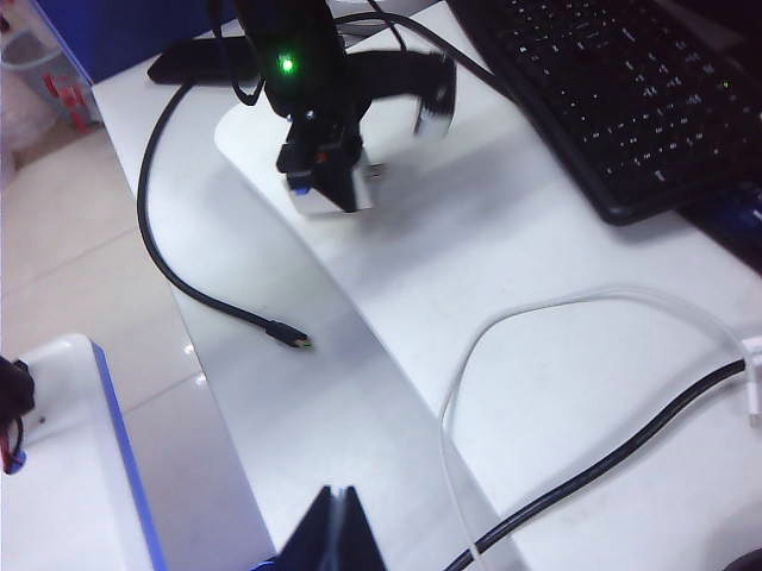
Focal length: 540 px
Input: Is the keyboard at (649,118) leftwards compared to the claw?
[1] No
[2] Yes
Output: [1] No
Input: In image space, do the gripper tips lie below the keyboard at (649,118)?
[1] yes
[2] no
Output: [1] yes
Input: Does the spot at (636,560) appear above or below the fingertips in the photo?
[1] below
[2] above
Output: [1] below
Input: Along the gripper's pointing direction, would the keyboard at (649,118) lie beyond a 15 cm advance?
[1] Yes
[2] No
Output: [1] Yes
